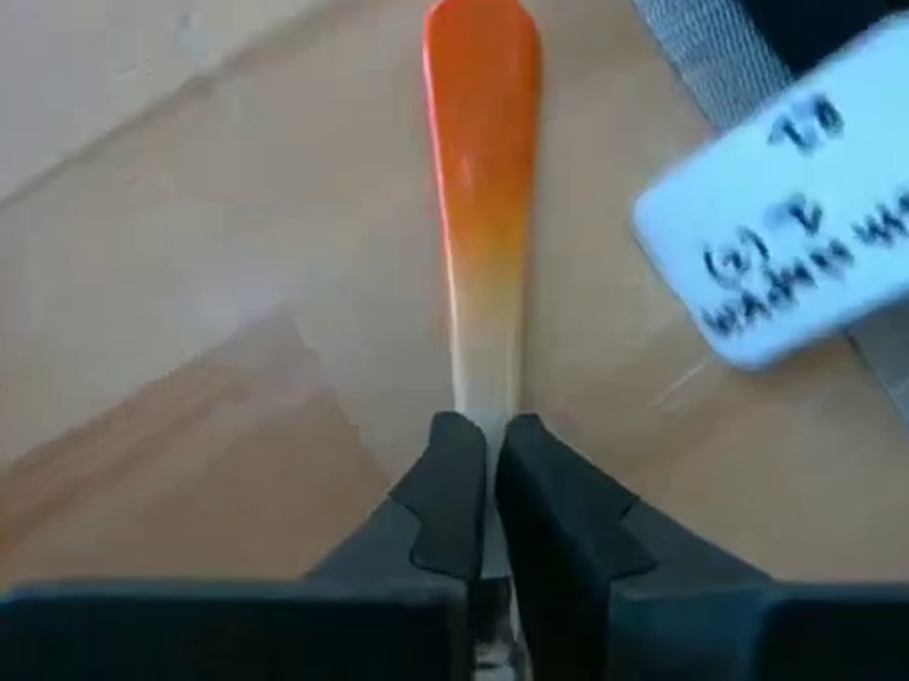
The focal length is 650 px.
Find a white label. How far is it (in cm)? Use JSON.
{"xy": [838, 191], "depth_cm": 9.9}
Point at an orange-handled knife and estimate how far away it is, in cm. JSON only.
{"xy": [481, 165], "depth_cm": 11.2}
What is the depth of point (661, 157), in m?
0.114
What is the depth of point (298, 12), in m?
0.120
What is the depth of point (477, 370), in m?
0.111
